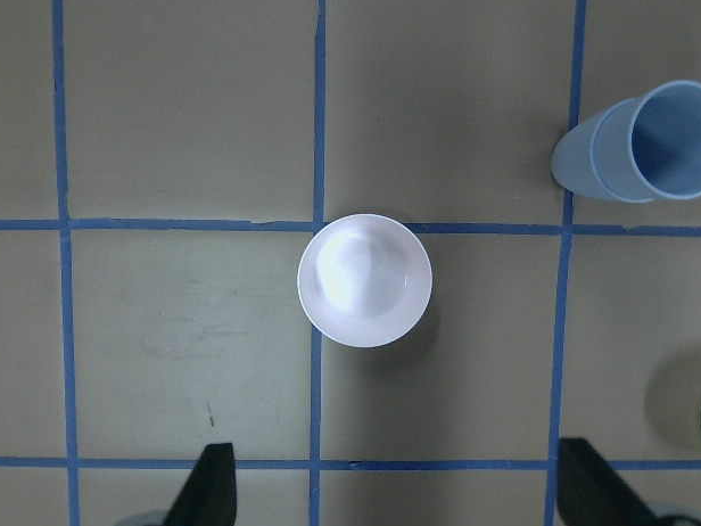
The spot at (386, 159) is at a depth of 49.8 centimetres.
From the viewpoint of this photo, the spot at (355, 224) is 48.5 centimetres away.
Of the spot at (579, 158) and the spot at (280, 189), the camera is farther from the spot at (280, 189).
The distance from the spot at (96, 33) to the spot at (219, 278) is 24.6 centimetres.
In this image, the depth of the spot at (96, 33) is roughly 47.9 centimetres.
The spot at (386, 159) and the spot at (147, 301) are 26.4 centimetres apart.
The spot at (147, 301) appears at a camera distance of 51.3 centimetres.
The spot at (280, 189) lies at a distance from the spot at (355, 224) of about 8.0 centimetres.
